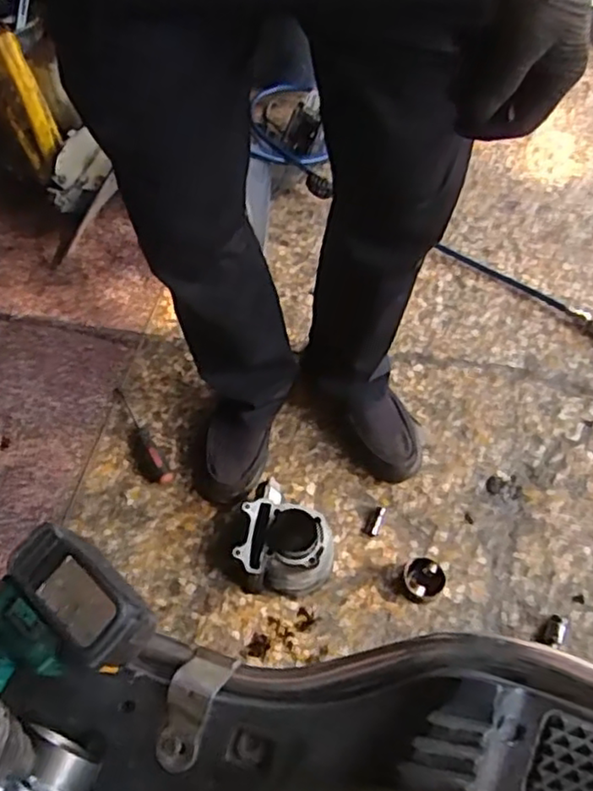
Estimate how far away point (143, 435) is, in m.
0.98
